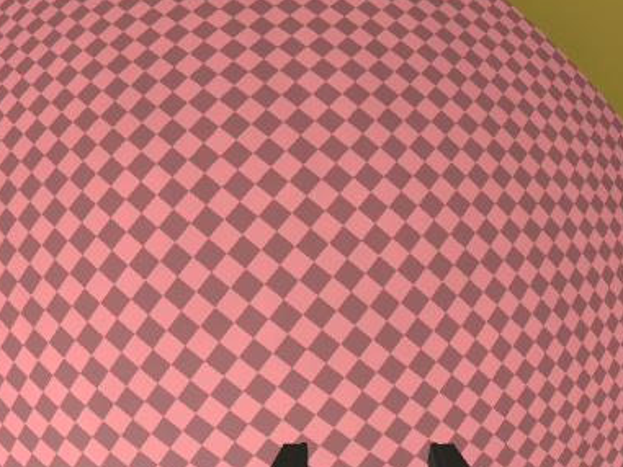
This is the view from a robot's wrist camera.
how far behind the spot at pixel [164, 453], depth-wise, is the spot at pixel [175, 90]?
approx. 0.030 m

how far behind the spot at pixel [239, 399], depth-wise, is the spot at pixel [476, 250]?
approx. 0.026 m

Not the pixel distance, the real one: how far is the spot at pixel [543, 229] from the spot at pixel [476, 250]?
approx. 0.045 m

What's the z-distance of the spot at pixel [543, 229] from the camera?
approx. 0.186 m

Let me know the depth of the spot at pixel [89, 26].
approx. 0.175 m

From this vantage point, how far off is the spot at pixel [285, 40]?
approx. 0.186 m

